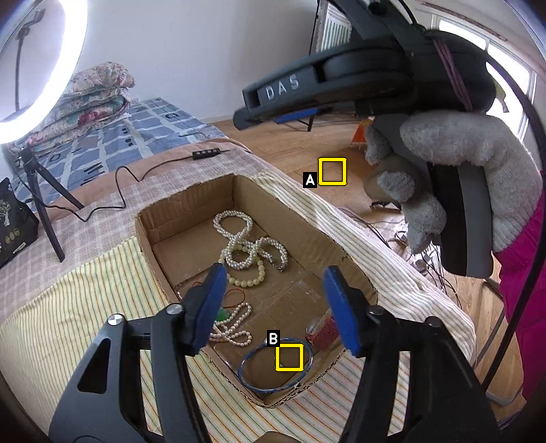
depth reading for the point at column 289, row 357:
181 mm
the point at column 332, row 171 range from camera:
1187 mm
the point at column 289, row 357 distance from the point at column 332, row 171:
1132 mm
